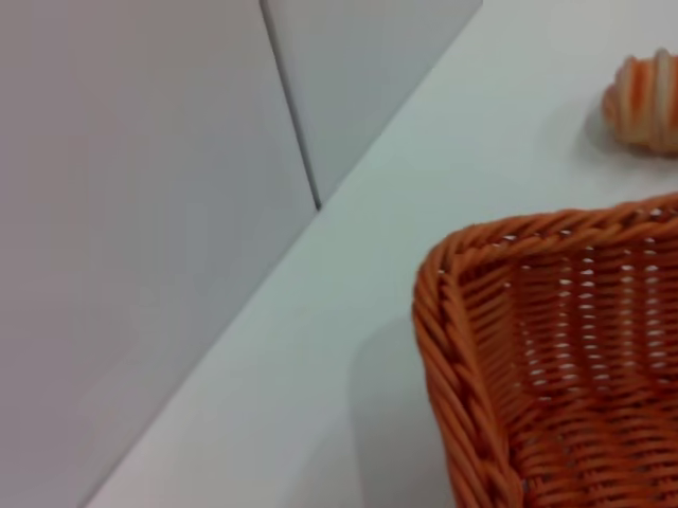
The 3D distance between point [289, 104] and point [336, 124] comes to 6.1cm.
Relative to the camera, point [408, 83] sits at a depth of 52.3cm.
The z-distance from the camera to point [289, 104] is 39.2cm.
Measured from the camera, point [181, 165] is 33.3cm away.
Looking through the camera, point [60, 32] is about 24.8cm away.
The nearer to the camera, of point [431, 478] and point [394, 333], is point [431, 478].
Measured from the camera, point [336, 124] is 44.6cm away.
